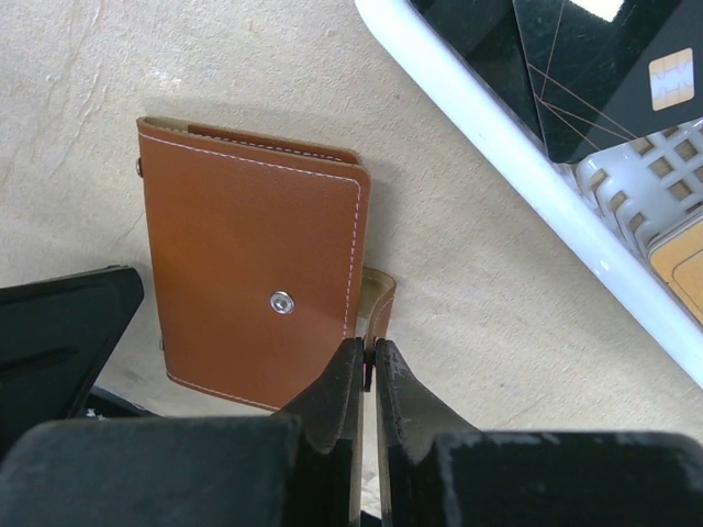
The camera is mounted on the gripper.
The distance from the camera to the spot at pixel x=301, y=400 is 9.3 centimetres.
The picture puts the spot at pixel x=549, y=310 at a depth of 16.6 centimetres.
In camera coordinates, the white slotted tray near x=519, y=143 has a depth of 10.3 centimetres.
Going straight from the spot at pixel x=549, y=310 to the white slotted tray near x=519, y=143 covers 8.3 centimetres.
A straight line from the spot at pixel x=452, y=235 to the spot at pixel x=278, y=122 would be 6.8 centimetres long.
The nearer to the camera, of the spot at pixel x=452, y=235 and the spot at pixel x=699, y=88, is the spot at pixel x=699, y=88.
Of the spot at pixel x=278, y=122 and the spot at pixel x=409, y=46, the one farther from the camera is the spot at pixel x=278, y=122.
Taking depth into account, the spot at pixel x=699, y=88 and the spot at pixel x=409, y=46 are 6.2 centimetres apart.
